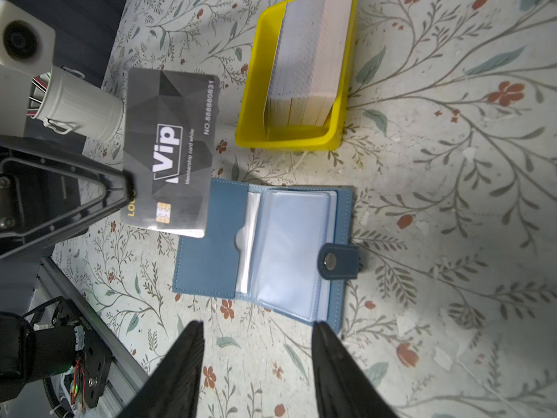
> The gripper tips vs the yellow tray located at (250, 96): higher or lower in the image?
Lower.
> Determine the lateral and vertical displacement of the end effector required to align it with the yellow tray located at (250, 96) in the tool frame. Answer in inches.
Left by 0.4 in, up by 2.5 in.
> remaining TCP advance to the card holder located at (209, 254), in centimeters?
11.8 cm.
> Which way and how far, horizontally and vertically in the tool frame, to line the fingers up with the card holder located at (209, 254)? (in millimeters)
Left by 49 mm, down by 58 mm.
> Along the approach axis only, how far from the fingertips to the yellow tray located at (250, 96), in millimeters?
185 mm.
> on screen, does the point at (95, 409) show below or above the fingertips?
Below.
